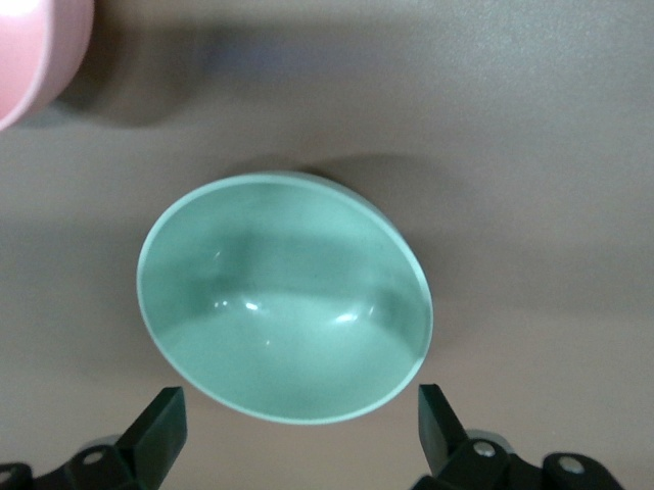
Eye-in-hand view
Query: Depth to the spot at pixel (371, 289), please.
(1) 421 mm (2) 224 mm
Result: (2)
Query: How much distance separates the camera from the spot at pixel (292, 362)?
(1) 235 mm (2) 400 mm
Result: (1)
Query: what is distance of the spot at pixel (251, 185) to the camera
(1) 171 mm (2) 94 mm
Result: (1)
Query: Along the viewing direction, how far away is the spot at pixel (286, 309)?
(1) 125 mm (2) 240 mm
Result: (2)
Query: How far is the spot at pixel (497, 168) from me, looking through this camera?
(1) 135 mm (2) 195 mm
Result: (2)
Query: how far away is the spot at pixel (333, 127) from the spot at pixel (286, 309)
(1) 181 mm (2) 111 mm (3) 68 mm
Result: (2)
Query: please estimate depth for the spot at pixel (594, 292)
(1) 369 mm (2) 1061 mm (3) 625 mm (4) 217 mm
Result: (4)
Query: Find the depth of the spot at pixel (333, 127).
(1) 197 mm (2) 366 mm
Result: (1)
